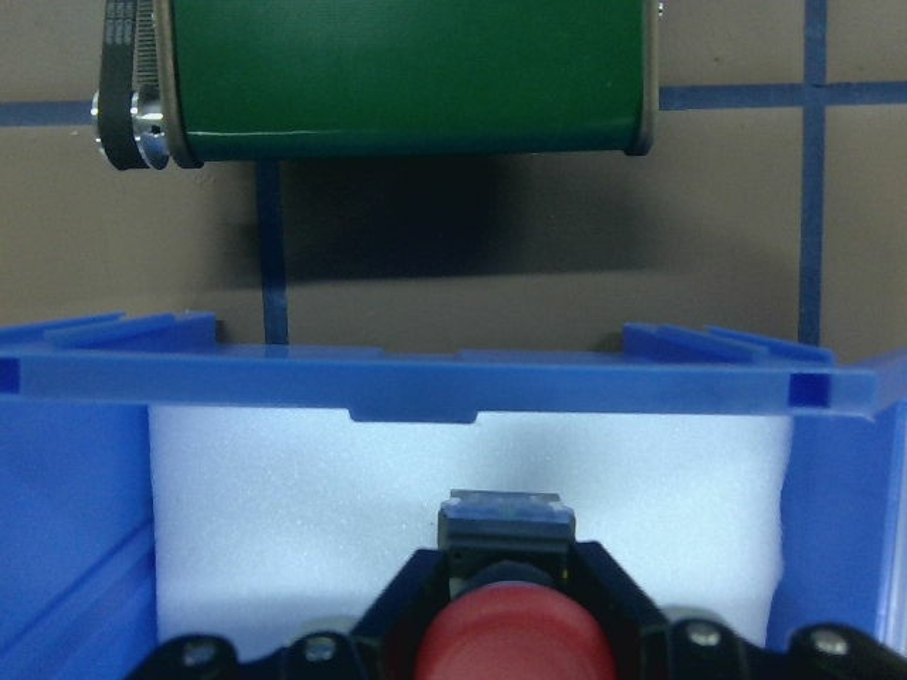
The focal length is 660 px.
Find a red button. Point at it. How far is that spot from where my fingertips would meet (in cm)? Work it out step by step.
Where the fingertips would meet: at (504, 577), depth ≈ 16.0 cm
Red button: at (505, 631), depth ≈ 11.5 cm
Forward = object depth - fingertip depth = 11.5 - 16.0 = -4.5 cm
Right of the fingertips ≈ -0.3 cm
Down from the fingertips ≈ -0.7 cm
Total distance = sqrt(forward^2 + right^2 + down^2) = sqrt((-4.5)^2 + (-0.3)^2 + (-0.7)^2) = 4.6 cm
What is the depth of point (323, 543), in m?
0.278
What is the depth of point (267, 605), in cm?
27.9
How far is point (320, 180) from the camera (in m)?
0.282
